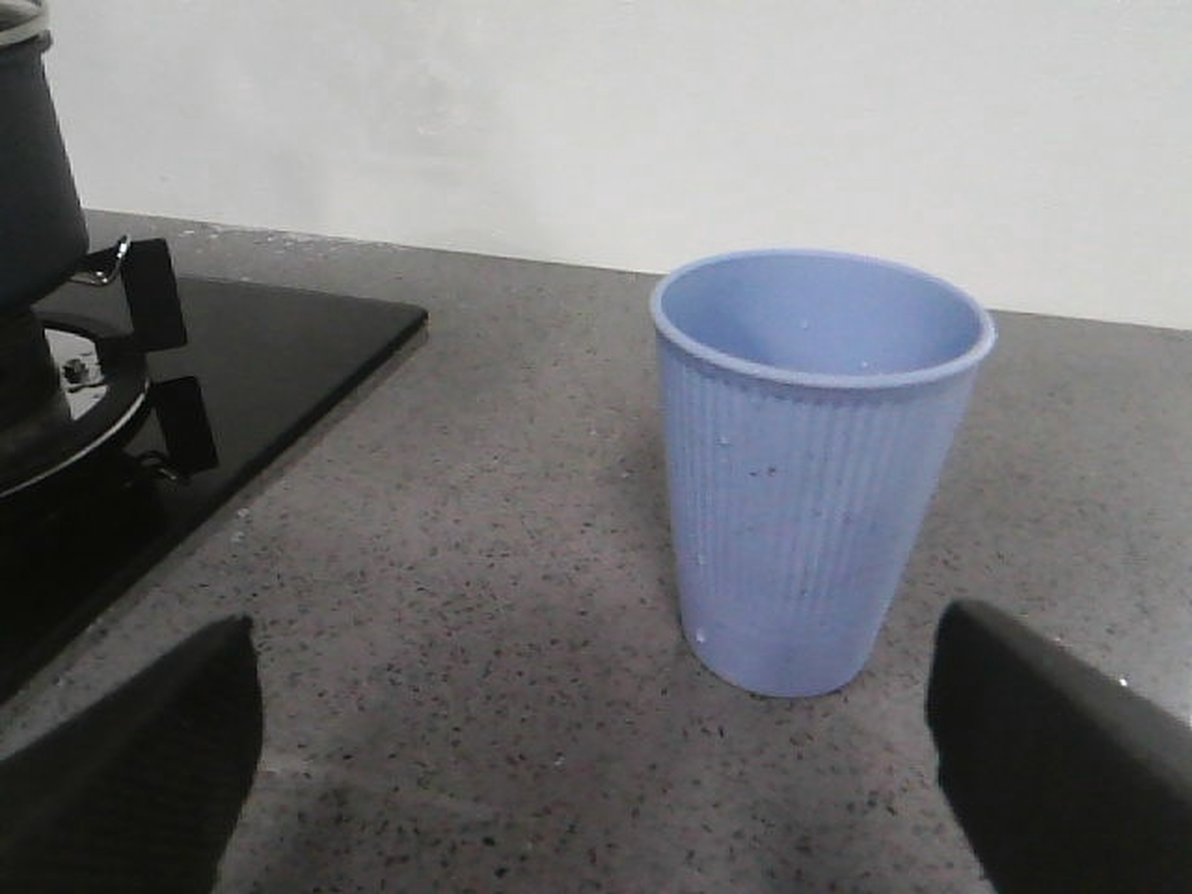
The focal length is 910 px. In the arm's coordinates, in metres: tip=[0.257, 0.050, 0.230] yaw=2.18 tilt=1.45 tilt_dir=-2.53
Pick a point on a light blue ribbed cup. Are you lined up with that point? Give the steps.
Light blue ribbed cup: pixel (820, 468)
Going straight down, the gripper lands: below the picture
Offset right in the picture ~ 0.048 m
Offset up in the picture ~ 0.082 m
Picture right, in the arm's axes = (cos(yaw), sin(yaw)) = (cos(2.18), sin(2.18)) = (-0.572, 0.820)
Picture up, in the arm's axes = (-sin(yaw), cos(yaw)) = (-0.820, -0.572)
Move = offset right * picture right + offset up * picture up = 0.048 * (-0.572, 0.820) + 0.082 * (-0.820, -0.572) = (-0.095, -0.008) m
Target = tip + move = (0.257, 0.050) + (-0.095, -0.008) = (0.162, 0.042) m
Length of the move = sqrt((-0.095)**2 + (-0.008)**2) = 0.095 m
Lined up (within 0.02 m)? 0.095 >= 0.02, so no
